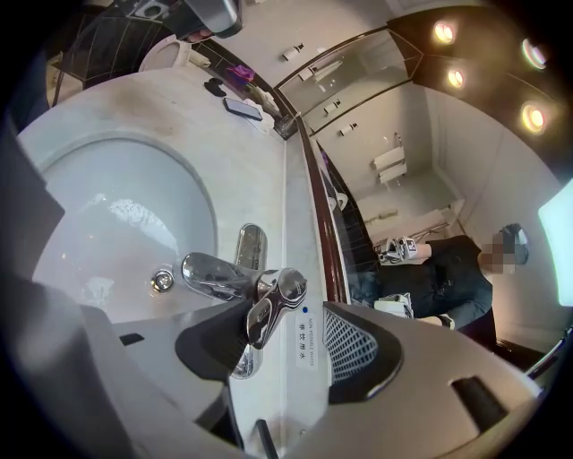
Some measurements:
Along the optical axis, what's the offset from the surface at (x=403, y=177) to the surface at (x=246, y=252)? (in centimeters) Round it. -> That's about -112 cm.
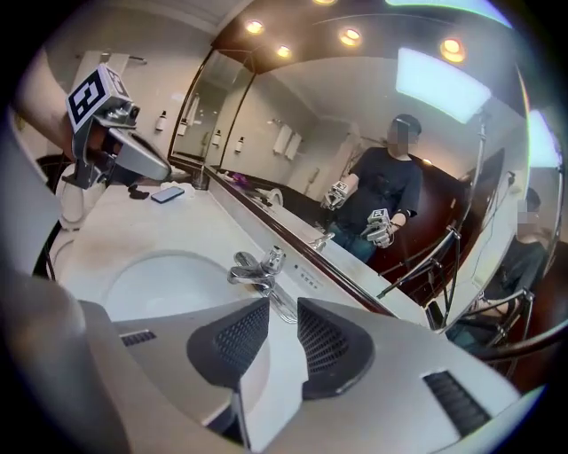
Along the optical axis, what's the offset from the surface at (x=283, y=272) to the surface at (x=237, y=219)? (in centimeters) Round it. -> That's about 16 cm.
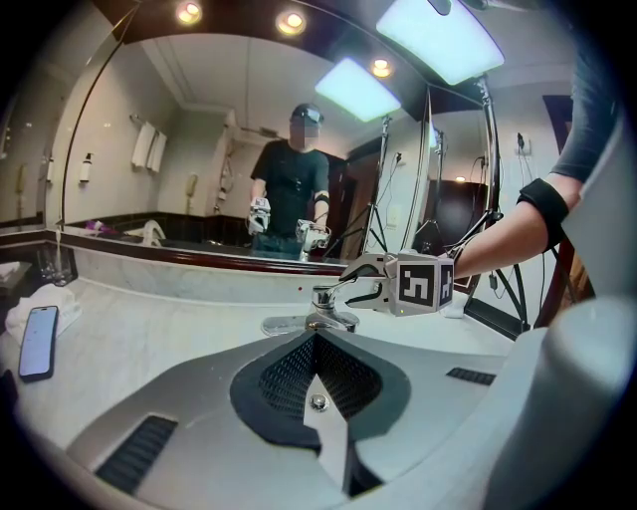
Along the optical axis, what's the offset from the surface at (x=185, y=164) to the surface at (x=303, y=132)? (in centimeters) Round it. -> That's about -28 cm.
